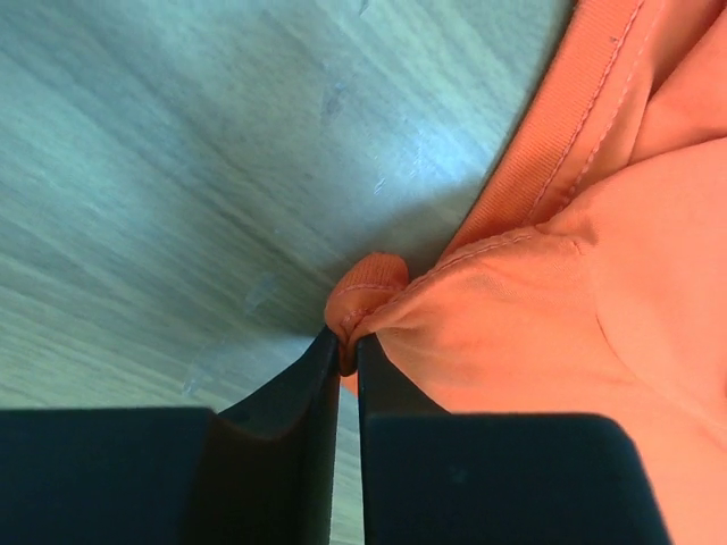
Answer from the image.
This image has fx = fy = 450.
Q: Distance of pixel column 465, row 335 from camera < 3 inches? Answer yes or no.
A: No
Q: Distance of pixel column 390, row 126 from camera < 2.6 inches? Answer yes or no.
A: No
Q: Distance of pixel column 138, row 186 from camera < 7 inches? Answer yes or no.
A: Yes
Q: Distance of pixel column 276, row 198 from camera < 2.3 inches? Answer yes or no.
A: No
